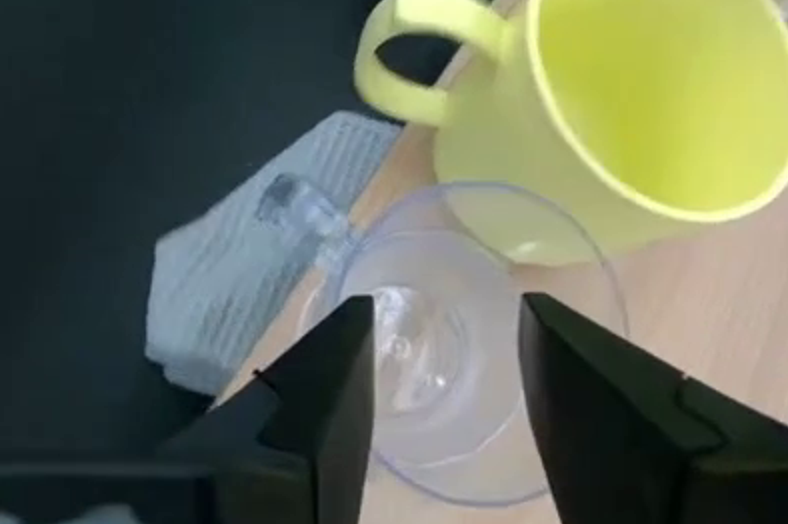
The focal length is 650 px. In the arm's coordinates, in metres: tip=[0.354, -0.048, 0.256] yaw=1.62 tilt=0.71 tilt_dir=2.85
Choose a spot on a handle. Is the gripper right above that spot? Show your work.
Handle: at (427, 7)
Spot straight below the gripper: (277, 376)
Offset right in the picture ≈ 0.009 m
Offset up in the picture ≈ 0.084 m
Picture right, in the arm's axes = (cos(yaw), sin(yaw)) = (cos(1.62), sin(1.62)) = (-0.049, 0.999)
Picture up, in the arm's axes = (-sin(yaw), cos(yaw)) = (-0.999, -0.049)
Move = offset right × picture right + offset up × picture up = 0.009 × (-0.049, 0.999) + 0.084 × (-0.999, -0.049) = (-0.084, 0.005) m
New position = tip + move = (0.354, -0.048) + (-0.084, 0.005) = (0.270, -0.043) m
Length of the move = √((-0.084)² + 0.005²) = 0.084 m
Lined up (within 0.02 m)? 0.084 ≥ 0.02, so no
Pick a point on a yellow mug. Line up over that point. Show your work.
Yellow mug: at (631, 109)
Spot straight below the gripper: (277, 376)
Offset right in the picture ≈ 0.096 m
Offset up in the picture ≈ 0.082 m
Picture right, in the arm's axes = (cos(yaw), sin(yaw)) = (cos(1.62), sin(1.62)) = (-0.049, 0.999)
Picture up, in the arm's axes = (-sin(yaw), cos(yaw)) = (-0.999, -0.049)
Move = offset right × picture right + offset up × picture up = 0.096 × (-0.049, 0.999) + 0.082 × (-0.999, -0.049) = (-0.087, 0.092) m
New position = tip + move = (0.354, -0.048) + (-0.087, 0.092) = (0.267, 0.044) m
Length of the move = √((-0.087)² + 0.092²) = 0.127 m
Lined up before moving (within 0.02 m)? 0.127 ≥ 0.02, so no
